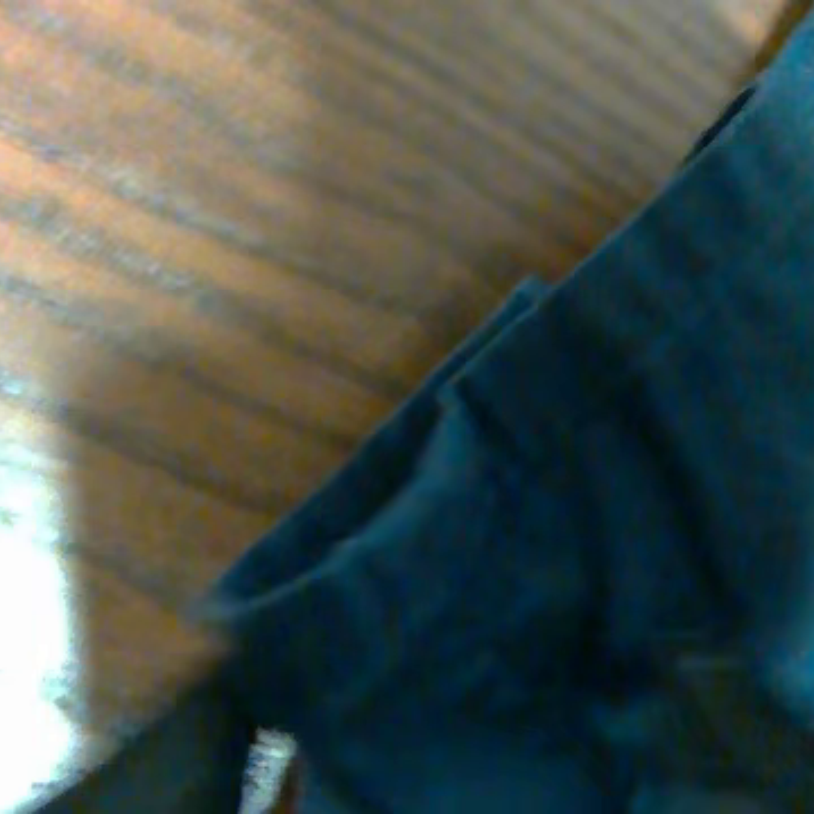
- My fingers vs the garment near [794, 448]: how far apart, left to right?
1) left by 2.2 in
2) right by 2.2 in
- 2
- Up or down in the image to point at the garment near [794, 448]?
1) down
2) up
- 2
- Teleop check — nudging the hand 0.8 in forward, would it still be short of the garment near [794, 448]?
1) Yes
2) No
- 1
